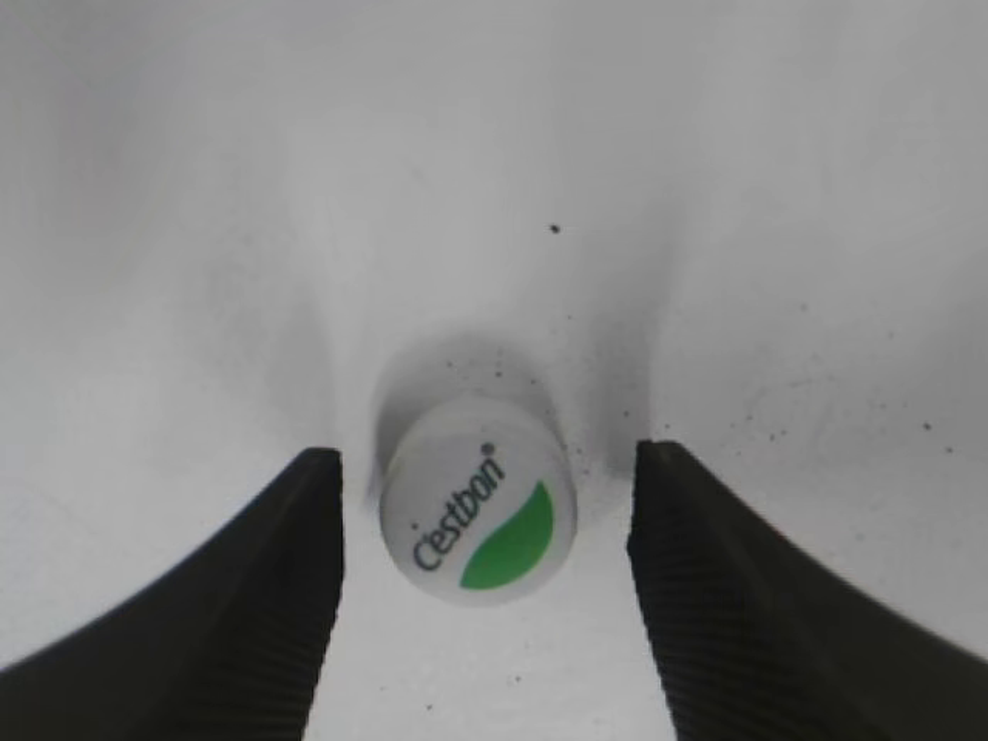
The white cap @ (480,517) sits 1 cm from the gripper's fingertips.
